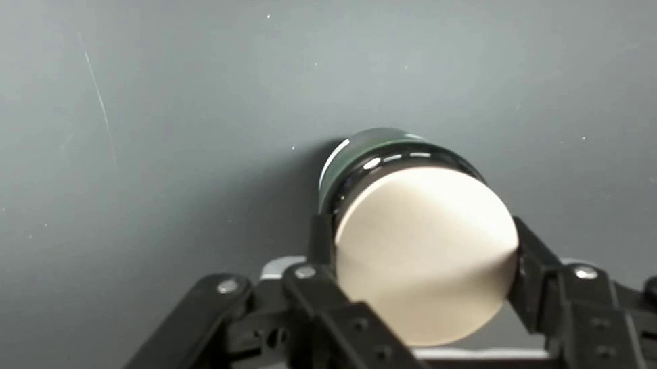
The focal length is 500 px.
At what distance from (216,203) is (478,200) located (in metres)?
0.156

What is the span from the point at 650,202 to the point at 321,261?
295 millimetres

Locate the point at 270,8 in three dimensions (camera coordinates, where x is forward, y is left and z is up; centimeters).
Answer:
(26.2, 3.0, 9.3)

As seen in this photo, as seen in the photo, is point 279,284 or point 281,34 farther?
point 281,34

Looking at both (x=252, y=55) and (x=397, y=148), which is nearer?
(x=397, y=148)

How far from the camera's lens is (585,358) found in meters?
0.085

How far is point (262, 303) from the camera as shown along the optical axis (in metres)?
0.118

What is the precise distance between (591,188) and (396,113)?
0.463 feet

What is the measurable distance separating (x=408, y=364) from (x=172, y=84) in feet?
0.689

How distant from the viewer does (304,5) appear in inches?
10.47

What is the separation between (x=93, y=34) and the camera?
0.242 metres

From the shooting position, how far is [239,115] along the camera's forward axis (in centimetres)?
26.2

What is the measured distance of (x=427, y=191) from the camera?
146mm

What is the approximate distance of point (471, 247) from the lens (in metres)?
0.149

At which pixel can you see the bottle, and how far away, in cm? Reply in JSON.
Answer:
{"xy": [429, 268], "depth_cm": 15.0}

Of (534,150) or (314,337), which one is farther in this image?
(534,150)

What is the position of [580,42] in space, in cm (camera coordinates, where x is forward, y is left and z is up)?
(30.8, -15.5, 8.8)

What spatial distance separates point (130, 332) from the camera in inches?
10.18
